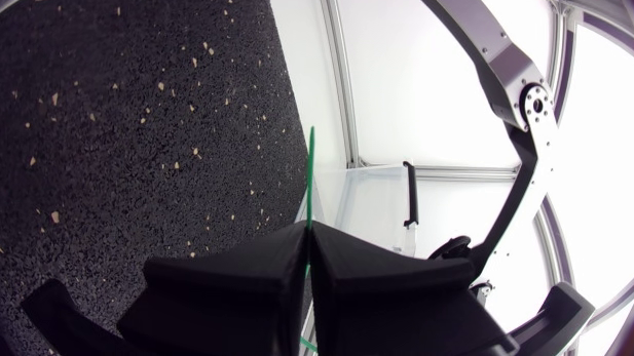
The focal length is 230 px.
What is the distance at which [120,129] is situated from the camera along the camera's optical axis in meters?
0.096

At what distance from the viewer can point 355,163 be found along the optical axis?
85.8 cm

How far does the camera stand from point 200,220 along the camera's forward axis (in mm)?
168

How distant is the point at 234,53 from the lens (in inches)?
7.49

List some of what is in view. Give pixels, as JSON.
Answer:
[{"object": "green cable tie", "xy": [310, 165]}]

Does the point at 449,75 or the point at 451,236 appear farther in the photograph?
the point at 451,236

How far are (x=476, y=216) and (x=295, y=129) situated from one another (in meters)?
0.701

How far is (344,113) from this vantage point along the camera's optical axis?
72.7cm

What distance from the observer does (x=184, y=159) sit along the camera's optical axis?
0.149m

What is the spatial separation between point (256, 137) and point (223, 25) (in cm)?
12.4

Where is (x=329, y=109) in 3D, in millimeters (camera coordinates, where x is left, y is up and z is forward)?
(-33, 178, 588)

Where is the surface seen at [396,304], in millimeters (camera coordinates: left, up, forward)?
(-15, -24, 38)

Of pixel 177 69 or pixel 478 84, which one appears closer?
pixel 177 69

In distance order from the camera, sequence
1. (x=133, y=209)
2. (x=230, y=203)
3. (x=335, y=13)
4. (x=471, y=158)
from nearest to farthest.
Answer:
(x=133, y=209) < (x=230, y=203) < (x=335, y=13) < (x=471, y=158)

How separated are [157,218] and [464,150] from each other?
90.0 centimetres

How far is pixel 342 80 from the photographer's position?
2.142 feet

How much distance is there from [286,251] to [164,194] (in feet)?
0.384

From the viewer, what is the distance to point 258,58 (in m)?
0.231
